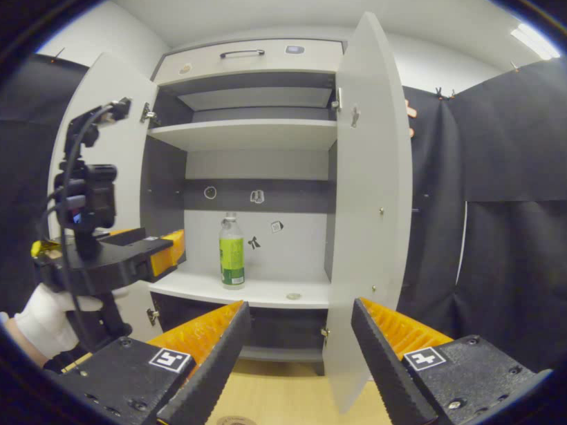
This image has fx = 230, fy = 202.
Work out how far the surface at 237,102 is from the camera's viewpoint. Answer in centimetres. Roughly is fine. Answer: 65 cm.
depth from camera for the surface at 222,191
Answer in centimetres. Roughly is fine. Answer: 71 cm.
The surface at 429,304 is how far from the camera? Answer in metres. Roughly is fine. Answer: 0.92 m.
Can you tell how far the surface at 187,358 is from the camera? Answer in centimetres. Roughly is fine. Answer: 7 cm.
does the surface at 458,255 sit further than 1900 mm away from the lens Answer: No.
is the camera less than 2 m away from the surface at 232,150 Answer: Yes.
